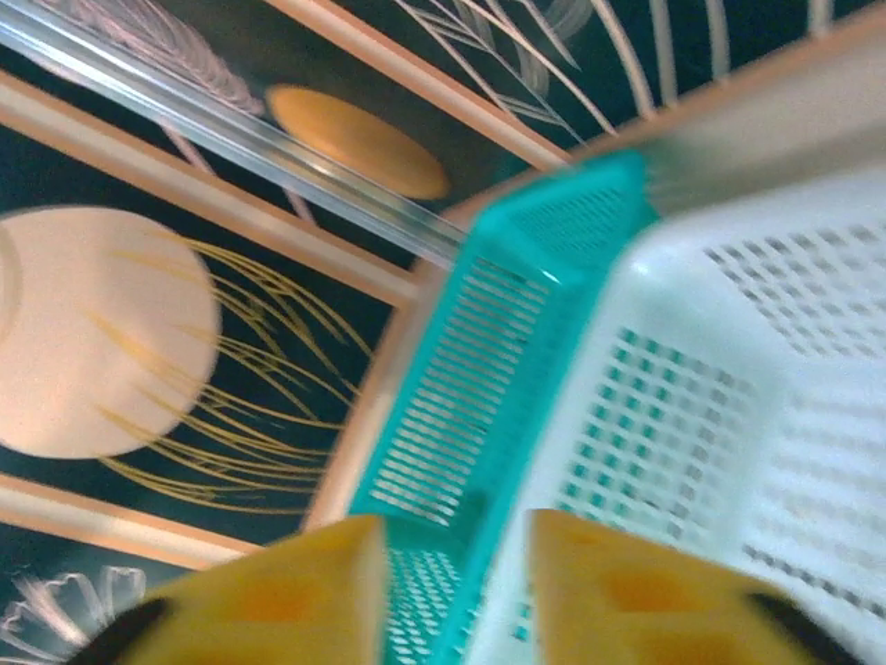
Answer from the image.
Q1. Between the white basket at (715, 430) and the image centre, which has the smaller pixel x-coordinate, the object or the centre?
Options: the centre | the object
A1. the centre

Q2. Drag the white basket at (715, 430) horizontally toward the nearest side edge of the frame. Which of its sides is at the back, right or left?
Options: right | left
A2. left

